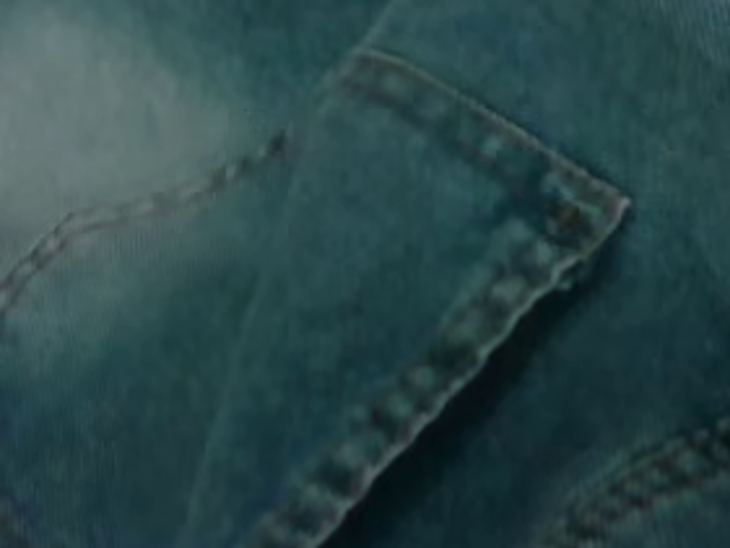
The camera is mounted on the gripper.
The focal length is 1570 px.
the spot at pixel (406, 229) to the spot at pixel (149, 84) straight line (inches): 4
distance from camera to the spot at pixel (240, 1) (inches): 14
front-most of the spot at pixel (336, 1), the spot at pixel (533, 188): spot at pixel (533, 188)
the spot at pixel (198, 79)/the spot at pixel (406, 229) farther from lens: spot at pixel (198, 79)
